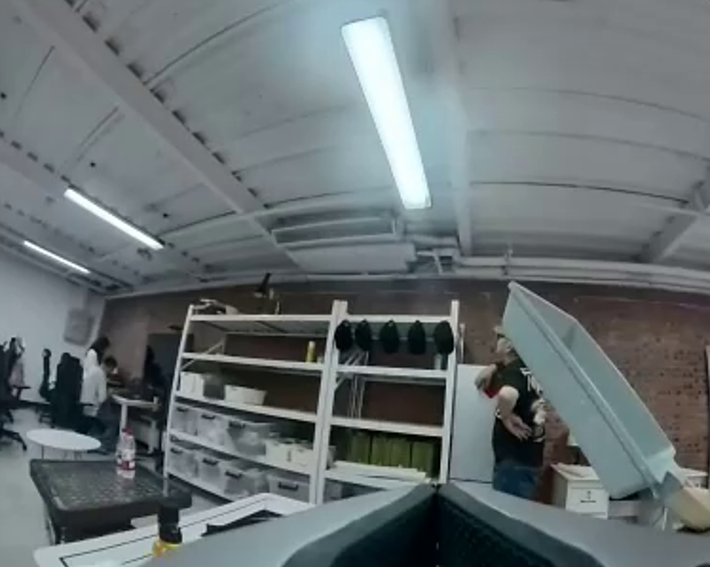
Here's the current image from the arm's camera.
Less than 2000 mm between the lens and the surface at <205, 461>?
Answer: No
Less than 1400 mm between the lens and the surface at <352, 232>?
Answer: No
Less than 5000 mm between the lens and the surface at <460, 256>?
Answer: Yes
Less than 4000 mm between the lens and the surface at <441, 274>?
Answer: Yes
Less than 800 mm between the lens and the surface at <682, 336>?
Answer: No
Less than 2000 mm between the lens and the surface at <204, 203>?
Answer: No
